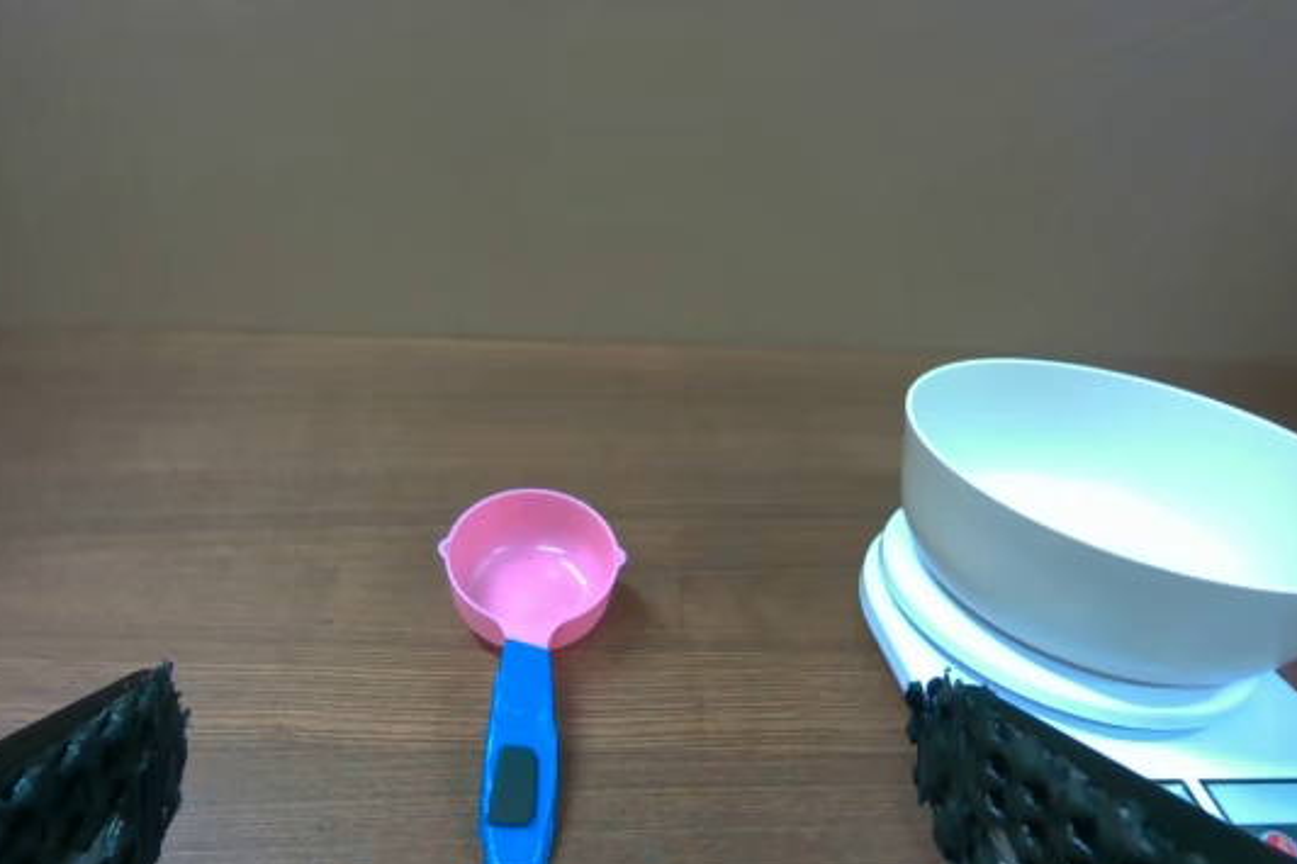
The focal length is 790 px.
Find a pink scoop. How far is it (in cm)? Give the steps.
Position in the image: (531, 551)
Edges: (470, 507), (591, 627)
Size in the image = √((591 - 470)² + (627 - 507)²) = 170 px
Physical size ≈ 7.6 cm
Distance from the camera = focal length · physical size / size in the image = 790 · 7.6 / 170 = 35.3 cm
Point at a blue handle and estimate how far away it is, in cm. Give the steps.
Position in the image: (521, 738)
Edges: (486, 755), (559, 760)
Size in the image = √((559 - 486)² + (760 - 755)²) = 73 px
Physical size ≈ 2.5 cm
Distance from the camera = focal length · physical size / size in the image = 790 · 2.5 / 73 = 27.1 cm
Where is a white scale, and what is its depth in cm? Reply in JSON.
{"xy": [1234, 743], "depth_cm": 28.2}
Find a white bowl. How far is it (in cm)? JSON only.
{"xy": [1127, 512], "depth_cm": 35.7}
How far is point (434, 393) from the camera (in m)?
0.534
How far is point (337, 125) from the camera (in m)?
0.541
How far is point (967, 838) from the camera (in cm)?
9.0
